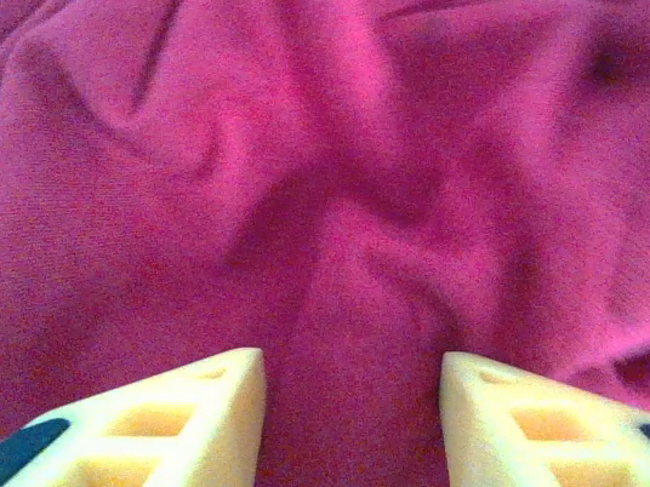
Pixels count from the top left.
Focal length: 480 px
(1) Tell me which way, left or right, the TCP should go for the red cloth at pixel (197, 69).
Solution: Left
(2) Should the arm shift up or down, in the image from its camera, to be aimed at the red cloth at pixel (197, 69)?
Solution: Up
(3) Suppose you drive the end effector forward by 0.08 m. Would you still come up short of the red cloth at pixel (197, 69)? True or false?
Solution: False
